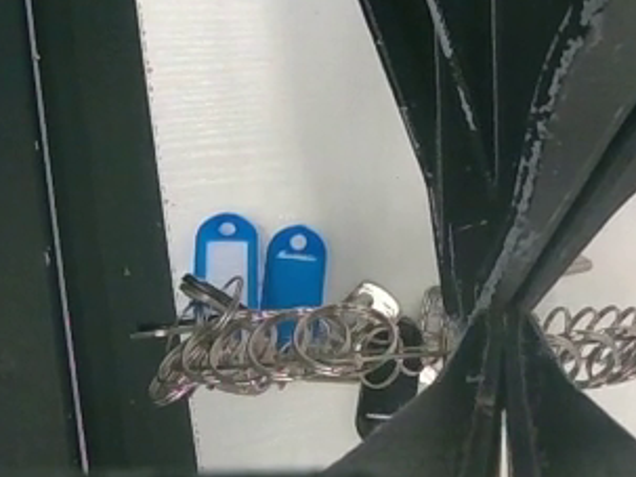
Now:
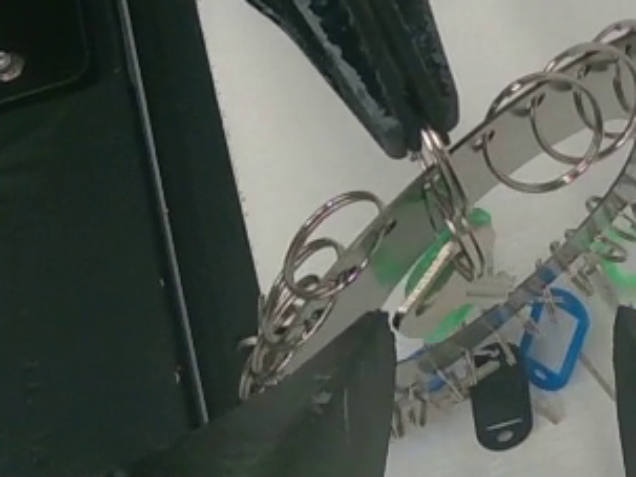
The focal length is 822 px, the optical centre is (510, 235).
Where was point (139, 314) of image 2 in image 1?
out of view
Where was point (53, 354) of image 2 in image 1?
out of view
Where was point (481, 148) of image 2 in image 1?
moved
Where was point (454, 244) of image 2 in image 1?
moved
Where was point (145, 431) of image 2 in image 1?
out of view
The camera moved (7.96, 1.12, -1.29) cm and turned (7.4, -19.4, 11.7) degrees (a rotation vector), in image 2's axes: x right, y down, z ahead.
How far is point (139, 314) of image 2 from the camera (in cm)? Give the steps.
In image 1: out of view, so can't triangulate
Estimated depth: about 33.0 cm
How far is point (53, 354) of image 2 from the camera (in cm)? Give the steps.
In image 1: out of view, so can't triangulate
Estimated depth: about 32.5 cm
